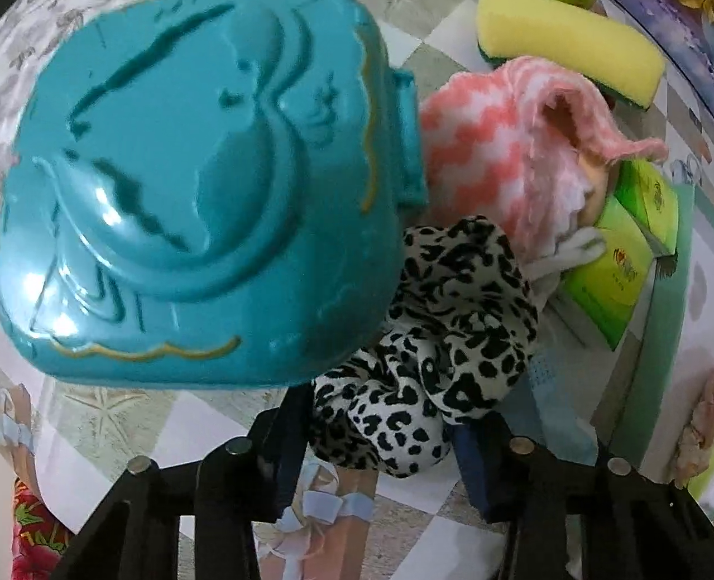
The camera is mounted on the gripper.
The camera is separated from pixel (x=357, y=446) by 3.7 inches.
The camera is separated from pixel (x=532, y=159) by 3.4 inches.
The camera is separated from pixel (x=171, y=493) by 2.5 inches.
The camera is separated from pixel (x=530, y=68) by 3.4 inches.
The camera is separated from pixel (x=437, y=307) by 3.4 inches.
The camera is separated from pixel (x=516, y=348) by 3.0 inches.
